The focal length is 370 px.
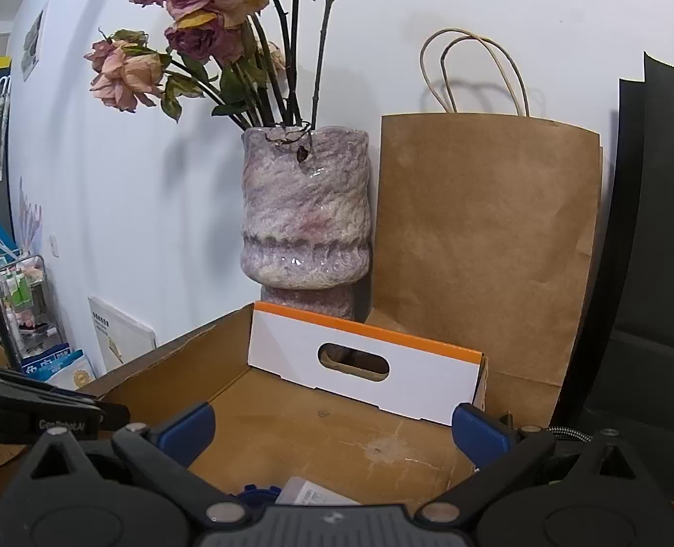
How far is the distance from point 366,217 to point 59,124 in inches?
48.99

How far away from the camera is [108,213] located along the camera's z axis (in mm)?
796

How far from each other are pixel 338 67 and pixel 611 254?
1.158ft

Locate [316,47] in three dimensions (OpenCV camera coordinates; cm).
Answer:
(-2.5, -28.9, 40.0)

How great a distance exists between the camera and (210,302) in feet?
2.07

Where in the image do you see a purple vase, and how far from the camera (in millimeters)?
(306, 220), 322 millimeters

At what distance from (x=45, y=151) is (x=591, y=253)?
1653 millimetres

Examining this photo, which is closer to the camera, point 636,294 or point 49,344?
point 636,294

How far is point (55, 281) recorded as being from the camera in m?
1.24

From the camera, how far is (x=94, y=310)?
980 mm

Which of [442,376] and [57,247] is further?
[57,247]

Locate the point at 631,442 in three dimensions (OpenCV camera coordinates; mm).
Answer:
(235, 123, 195)

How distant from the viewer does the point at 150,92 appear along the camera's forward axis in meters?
0.30

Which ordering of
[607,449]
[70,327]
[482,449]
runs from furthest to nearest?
[70,327], [482,449], [607,449]

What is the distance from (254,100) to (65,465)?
331mm

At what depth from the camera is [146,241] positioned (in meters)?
0.71

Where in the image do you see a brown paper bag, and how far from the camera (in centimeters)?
[486,244], 29.2 centimeters

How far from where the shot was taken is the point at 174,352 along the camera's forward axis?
27.6 cm

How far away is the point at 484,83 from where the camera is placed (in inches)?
12.42
